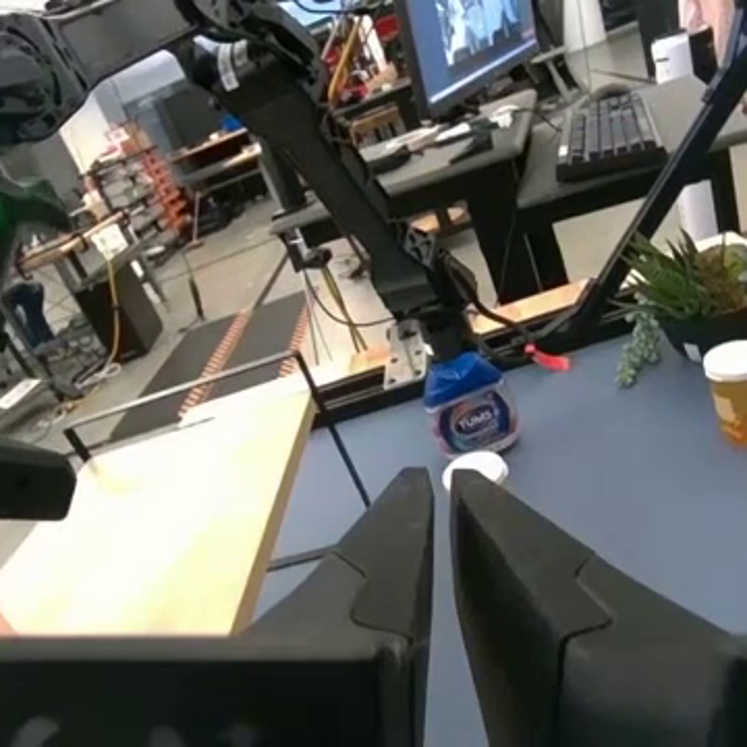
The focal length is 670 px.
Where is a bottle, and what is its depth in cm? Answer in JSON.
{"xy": [467, 401], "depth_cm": 57.0}
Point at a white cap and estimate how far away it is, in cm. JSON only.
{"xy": [739, 360], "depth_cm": 47.4}
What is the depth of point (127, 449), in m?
0.53
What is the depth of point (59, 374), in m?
3.93
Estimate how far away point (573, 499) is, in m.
0.50
